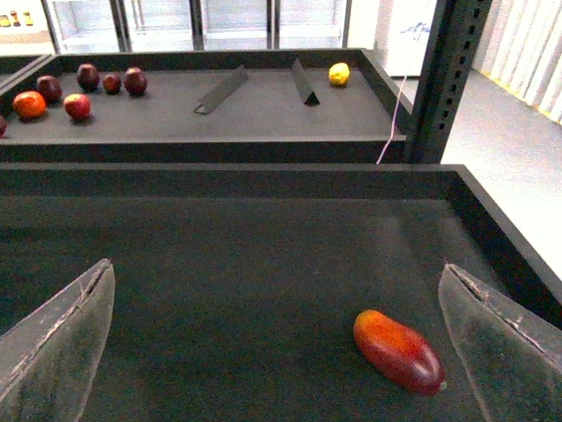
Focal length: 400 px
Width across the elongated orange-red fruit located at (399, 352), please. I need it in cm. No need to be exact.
That'd be about 7 cm.

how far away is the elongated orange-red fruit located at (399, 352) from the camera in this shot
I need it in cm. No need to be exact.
I'd say 47 cm.

